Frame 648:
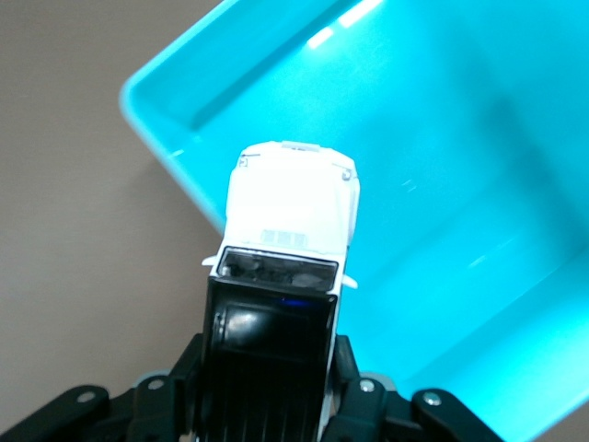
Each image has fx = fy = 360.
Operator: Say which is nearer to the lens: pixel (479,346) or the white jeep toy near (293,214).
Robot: The white jeep toy near (293,214).
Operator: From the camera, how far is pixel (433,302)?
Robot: Approx. 32 centimetres.
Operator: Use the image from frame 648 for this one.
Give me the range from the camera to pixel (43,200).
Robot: Approx. 27 centimetres.
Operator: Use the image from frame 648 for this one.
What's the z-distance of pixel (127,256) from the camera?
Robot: Approx. 29 centimetres.
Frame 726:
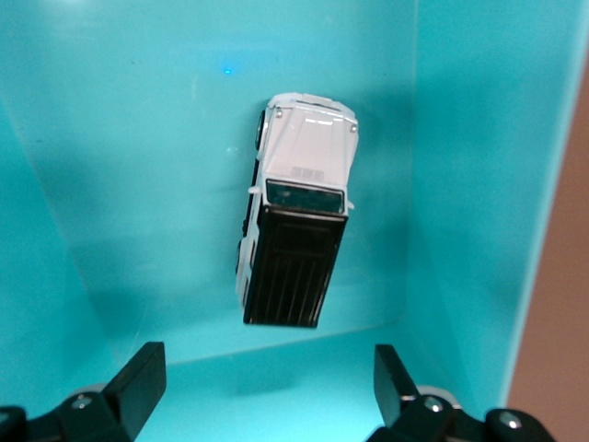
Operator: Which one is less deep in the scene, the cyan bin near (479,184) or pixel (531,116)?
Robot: Pixel (531,116).
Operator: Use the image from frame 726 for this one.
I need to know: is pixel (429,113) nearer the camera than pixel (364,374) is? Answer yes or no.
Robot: Yes.
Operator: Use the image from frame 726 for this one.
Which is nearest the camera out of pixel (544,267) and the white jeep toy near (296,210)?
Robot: The white jeep toy near (296,210).
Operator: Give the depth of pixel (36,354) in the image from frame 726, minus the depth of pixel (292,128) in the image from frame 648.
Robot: -10 centimetres.
